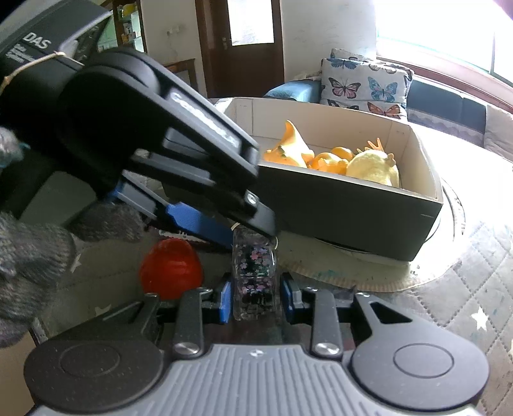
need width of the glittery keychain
24 millimetres

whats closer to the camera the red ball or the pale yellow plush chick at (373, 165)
the red ball

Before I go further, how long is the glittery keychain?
51 millimetres

